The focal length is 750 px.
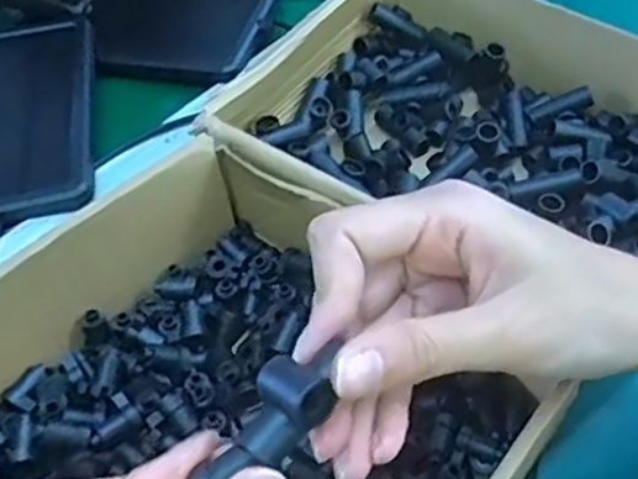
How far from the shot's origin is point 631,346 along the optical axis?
231 millimetres

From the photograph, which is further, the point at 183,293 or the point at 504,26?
the point at 504,26

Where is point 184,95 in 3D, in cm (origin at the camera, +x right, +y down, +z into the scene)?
(-8.6, -9.5, 50.0)

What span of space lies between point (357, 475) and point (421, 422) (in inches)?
4.05

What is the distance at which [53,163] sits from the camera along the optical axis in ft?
1.426

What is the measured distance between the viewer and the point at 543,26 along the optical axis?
1.461 feet

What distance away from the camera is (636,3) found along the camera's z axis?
22.71 inches

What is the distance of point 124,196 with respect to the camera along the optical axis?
1.119 ft

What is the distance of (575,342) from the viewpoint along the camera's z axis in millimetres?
228

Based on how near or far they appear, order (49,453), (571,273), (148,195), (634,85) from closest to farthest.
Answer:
(571,273) < (49,453) < (148,195) < (634,85)

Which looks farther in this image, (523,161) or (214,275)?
(523,161)

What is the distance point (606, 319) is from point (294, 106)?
0.275 m

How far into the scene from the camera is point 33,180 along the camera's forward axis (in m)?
0.430

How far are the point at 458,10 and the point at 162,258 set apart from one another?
249 millimetres

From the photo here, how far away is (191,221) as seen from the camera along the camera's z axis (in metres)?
0.377

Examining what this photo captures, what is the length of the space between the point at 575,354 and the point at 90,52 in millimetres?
380

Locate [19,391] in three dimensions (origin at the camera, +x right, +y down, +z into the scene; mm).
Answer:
(-121, 61, 337)

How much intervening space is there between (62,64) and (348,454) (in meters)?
0.358

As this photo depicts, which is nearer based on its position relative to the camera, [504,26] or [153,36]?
[504,26]

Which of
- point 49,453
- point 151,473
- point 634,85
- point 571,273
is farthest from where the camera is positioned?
point 634,85

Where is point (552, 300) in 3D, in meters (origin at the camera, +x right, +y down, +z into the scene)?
(0.073, 0.019, 0.226)

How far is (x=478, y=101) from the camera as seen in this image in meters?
0.480
